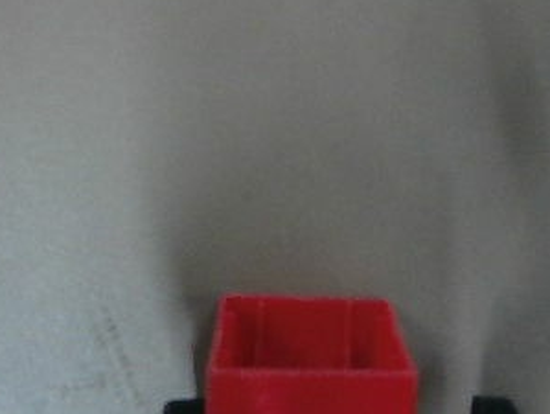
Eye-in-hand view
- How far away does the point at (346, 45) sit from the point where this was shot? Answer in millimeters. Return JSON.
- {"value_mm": 148}
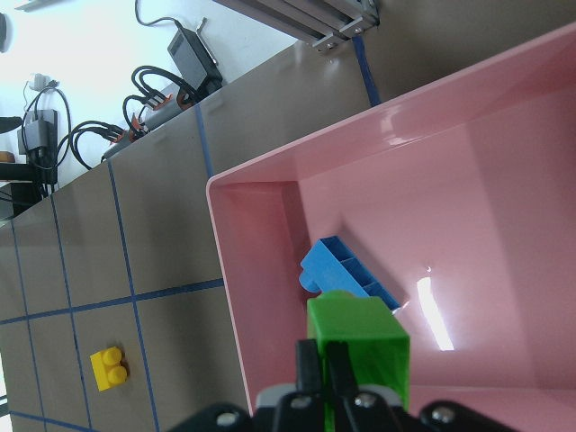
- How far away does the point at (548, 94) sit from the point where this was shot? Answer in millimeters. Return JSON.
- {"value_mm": 310}
